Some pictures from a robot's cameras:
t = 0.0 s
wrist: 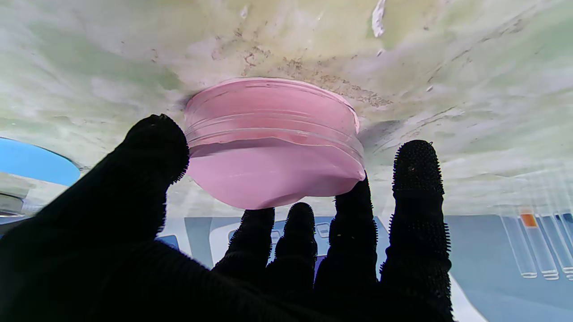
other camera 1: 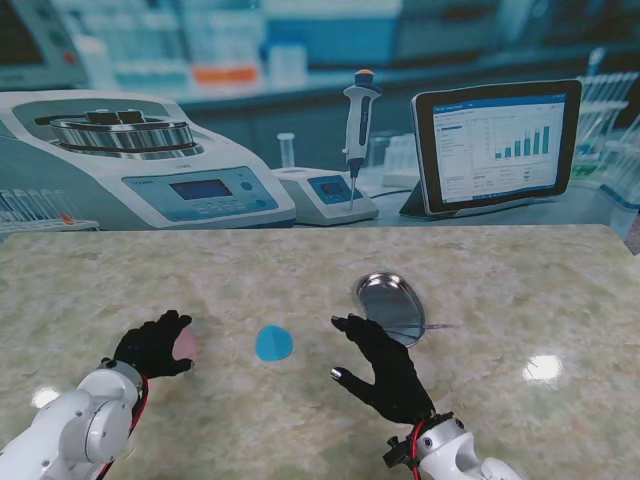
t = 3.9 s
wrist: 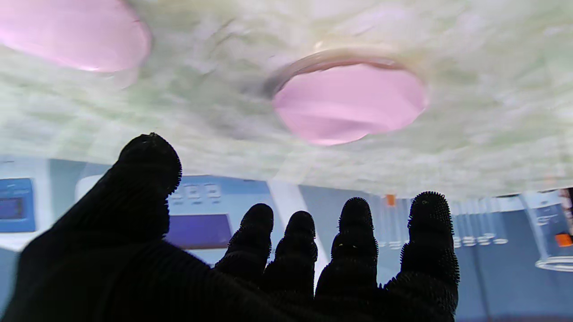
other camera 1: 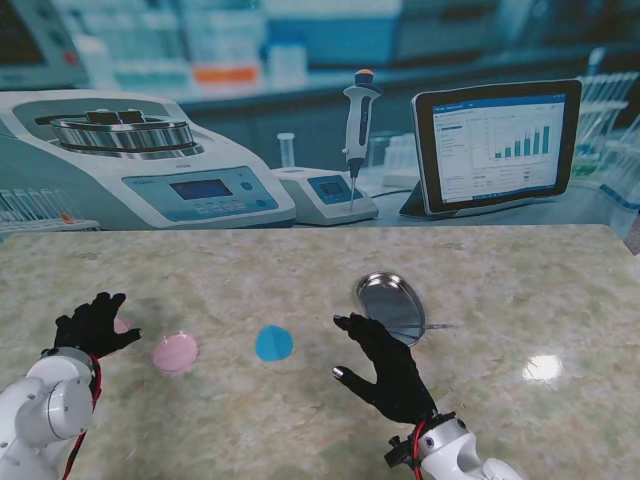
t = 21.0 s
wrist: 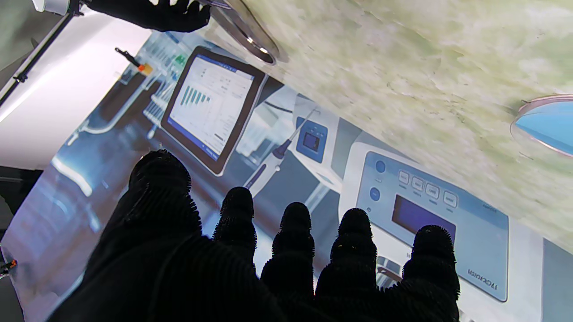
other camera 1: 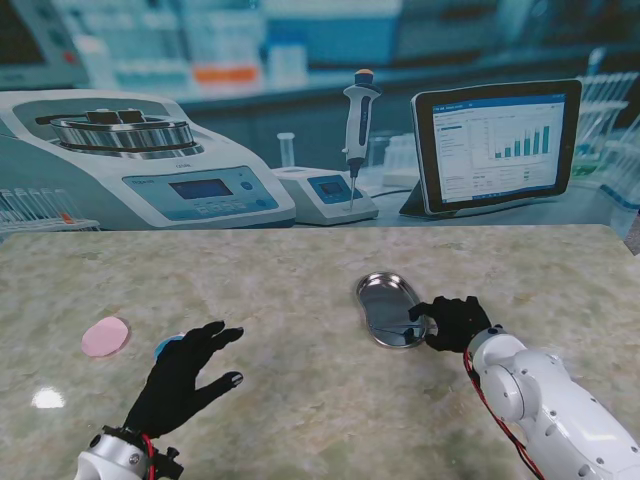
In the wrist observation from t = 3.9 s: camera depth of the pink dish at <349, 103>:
0.148 metres
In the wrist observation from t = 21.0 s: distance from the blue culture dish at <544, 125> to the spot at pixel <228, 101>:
0.769 metres
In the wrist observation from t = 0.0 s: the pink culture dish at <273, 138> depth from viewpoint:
0.087 metres
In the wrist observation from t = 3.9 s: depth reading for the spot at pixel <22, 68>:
0.146 metres
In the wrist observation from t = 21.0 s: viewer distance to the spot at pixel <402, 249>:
0.545 metres
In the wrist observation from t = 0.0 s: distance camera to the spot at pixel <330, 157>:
0.099 metres
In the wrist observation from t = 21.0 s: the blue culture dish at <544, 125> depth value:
0.179 metres
